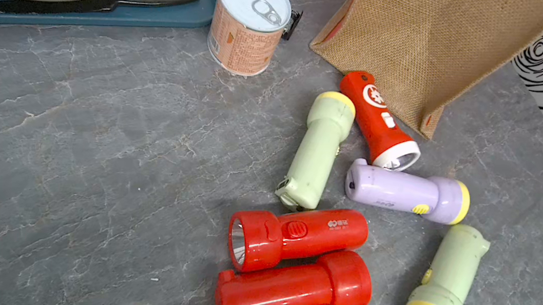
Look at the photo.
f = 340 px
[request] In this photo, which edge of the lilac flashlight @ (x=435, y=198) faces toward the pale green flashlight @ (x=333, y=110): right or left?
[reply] left
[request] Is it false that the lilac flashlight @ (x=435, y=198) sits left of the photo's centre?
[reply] yes
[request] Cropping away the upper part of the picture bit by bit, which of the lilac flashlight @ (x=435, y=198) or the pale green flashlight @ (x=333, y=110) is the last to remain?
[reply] the lilac flashlight
